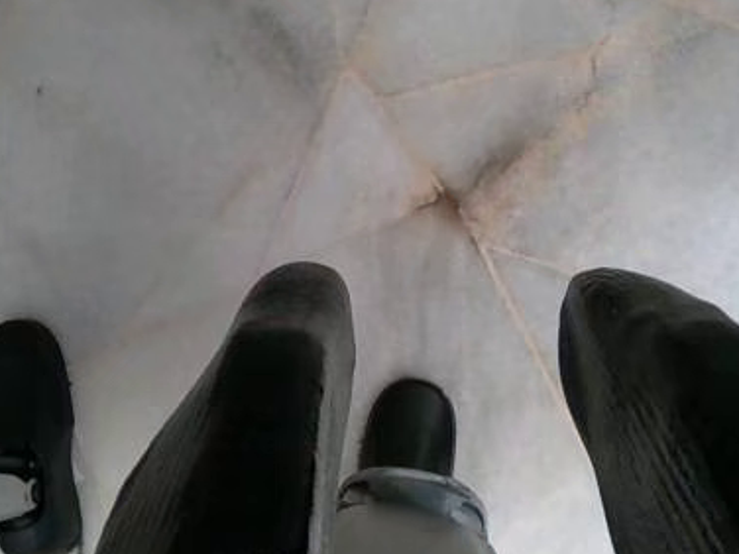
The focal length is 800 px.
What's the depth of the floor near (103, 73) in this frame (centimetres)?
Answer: The depth is 66.3 centimetres.
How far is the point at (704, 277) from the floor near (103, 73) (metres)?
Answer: About 0.522 metres, straight-line.
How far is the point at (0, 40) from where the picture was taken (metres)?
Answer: The point at (0, 40) sits about 0.669 metres away.
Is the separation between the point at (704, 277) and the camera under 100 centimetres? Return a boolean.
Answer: true
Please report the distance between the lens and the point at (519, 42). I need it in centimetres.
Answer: It's 64.5 centimetres away.
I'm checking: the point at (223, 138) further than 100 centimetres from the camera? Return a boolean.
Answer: false
